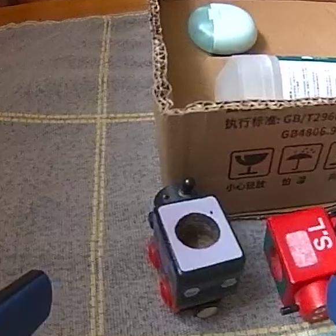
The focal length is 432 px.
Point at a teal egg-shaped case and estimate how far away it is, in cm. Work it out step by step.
Location: (222, 29)
Endpoints: (187, 29), (257, 29)
Apparent span = 257 - 187 = 70 px
True span ≈ 5.2 cm
Depth = focal length × true span / apparent span = 432 × 5.2 / 70 = 32.1 cm
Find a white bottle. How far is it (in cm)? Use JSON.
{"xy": [302, 77], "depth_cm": 19.2}
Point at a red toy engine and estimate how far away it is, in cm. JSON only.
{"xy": [316, 256], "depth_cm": 18.4}
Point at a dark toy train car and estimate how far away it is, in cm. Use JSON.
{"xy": [197, 247], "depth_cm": 16.9}
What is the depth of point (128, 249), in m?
0.216
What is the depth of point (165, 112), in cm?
17.0
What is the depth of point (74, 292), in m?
0.199
